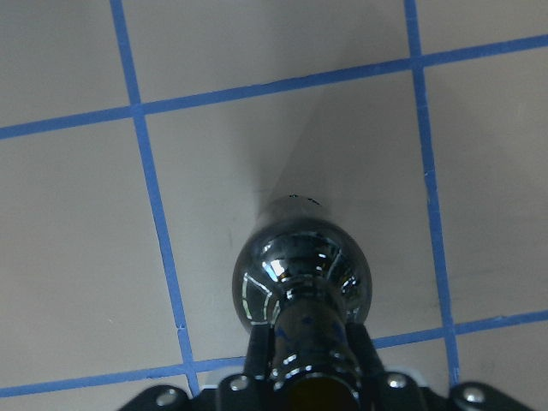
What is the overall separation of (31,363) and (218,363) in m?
0.18

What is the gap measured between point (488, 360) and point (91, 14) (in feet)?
1.52

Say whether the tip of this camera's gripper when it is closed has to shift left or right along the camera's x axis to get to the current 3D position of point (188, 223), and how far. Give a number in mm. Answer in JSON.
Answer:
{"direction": "left", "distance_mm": 91}

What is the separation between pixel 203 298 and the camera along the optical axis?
36.1 centimetres

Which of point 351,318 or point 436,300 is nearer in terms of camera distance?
point 351,318

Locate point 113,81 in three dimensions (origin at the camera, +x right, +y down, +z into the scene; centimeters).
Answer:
(-14.0, -10.5, 33.6)

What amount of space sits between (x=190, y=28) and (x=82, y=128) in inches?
4.97

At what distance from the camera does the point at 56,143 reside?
1.128 feet

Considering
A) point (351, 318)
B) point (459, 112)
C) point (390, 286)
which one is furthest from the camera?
point (390, 286)

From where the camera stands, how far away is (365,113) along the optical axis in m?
0.34

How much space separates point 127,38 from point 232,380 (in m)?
0.31

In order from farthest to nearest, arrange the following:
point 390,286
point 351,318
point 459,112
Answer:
point 390,286 > point 459,112 > point 351,318

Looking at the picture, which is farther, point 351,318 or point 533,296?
point 533,296

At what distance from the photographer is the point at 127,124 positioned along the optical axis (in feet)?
1.12

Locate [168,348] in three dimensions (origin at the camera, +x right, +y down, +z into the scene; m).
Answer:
(-0.102, 0.133, 0.368)

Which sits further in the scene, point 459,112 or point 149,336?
point 149,336

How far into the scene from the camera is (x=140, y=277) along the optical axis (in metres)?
0.36

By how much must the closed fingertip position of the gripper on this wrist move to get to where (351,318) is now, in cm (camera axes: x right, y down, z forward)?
(2.5, -0.2, 3.6)

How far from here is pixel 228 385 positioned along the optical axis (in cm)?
11.2

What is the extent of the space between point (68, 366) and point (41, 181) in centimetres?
17.4

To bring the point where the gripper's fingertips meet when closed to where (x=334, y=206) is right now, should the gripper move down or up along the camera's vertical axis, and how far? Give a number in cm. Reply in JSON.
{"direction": "up", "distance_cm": 5.7}

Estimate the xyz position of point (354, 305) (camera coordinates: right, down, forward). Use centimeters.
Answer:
(3.8, 5.0, 19.7)

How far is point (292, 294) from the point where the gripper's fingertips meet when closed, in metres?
0.02

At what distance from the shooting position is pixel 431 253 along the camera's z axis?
352 mm

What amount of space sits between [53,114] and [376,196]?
0.945 ft

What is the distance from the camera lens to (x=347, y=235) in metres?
0.21

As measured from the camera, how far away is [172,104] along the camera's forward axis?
0.34 m
